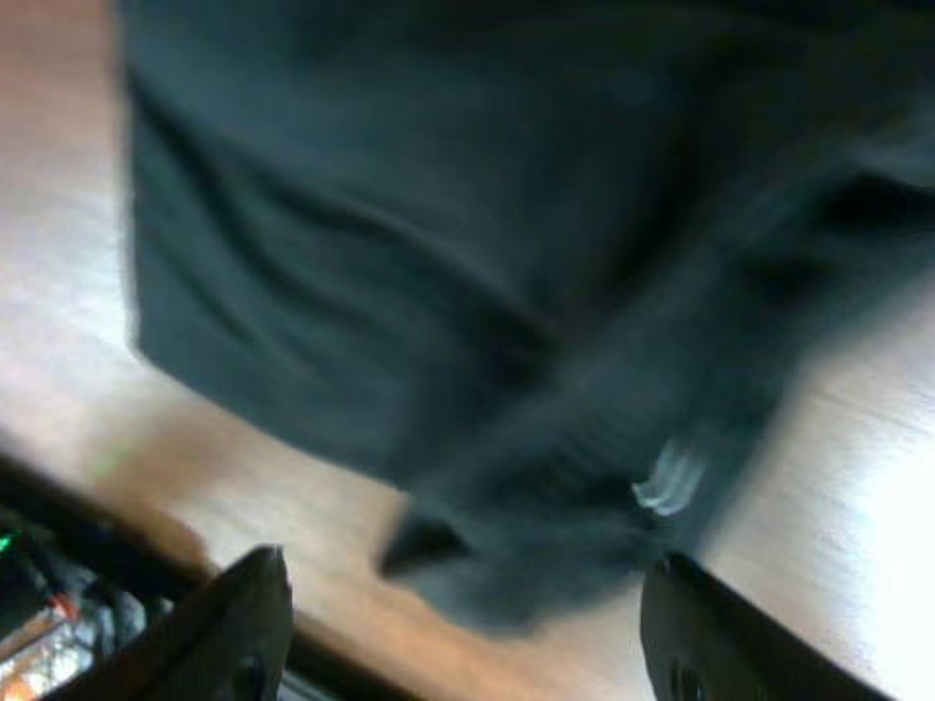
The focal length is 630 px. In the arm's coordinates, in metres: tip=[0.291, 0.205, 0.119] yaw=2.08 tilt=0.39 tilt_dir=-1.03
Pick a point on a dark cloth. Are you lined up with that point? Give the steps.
Dark cloth: pixel (521, 217)
Spot straight below the gripper: (618, 304)
Error right in the image ≈ -0.034 m
Error up in the image ≈ 0.023 m
Image right, in the arm's axes = (cos(yaw), sin(yaw)) = (cos(2.08), sin(2.08)) = (-0.487, 0.873)
Image up, in the arm's axes = (-sin(yaw), cos(yaw)) = (-0.873, -0.487)
Move = error right × image right + error up × image up = -0.034 × (-0.487, 0.873) + 0.023 × (-0.873, -0.487) = (-0.004, -0.041) m
New position = tip + move = (0.291, 0.205) + (-0.004, -0.041) = (0.287, 0.164) m
Length of the move = √((-0.004)² + (-0.041)²) = 0.041 m
Lined up (within 0.02 m)? 0.041 ≥ 0.02, so no
